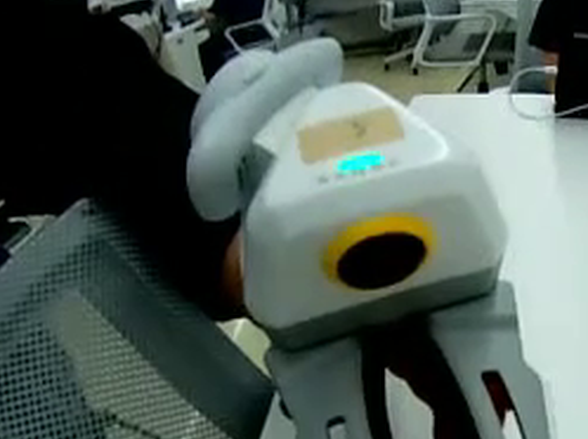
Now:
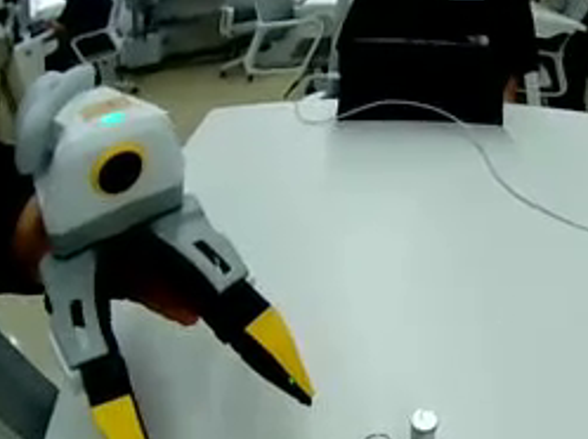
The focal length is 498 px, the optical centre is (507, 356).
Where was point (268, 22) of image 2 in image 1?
[436, 16]
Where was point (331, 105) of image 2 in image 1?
[546, 100]
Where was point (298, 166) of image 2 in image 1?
[528, 162]
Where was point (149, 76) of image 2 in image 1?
hidden
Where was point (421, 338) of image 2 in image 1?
out of view
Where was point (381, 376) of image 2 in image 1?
out of view
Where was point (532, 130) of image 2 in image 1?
out of view
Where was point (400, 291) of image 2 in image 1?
out of view
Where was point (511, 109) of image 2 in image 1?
out of view
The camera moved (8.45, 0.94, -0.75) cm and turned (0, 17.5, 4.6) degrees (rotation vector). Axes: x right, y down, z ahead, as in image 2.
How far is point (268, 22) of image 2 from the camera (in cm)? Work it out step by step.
In image 1: (436, 16)
Lens distortion: too large to triangulate
Estimated depth ≈ 153.6 cm
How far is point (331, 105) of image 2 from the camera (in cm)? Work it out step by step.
In image 1: (546, 100)
Lens distortion: too large to triangulate
Estimated depth ≈ 61.9 cm
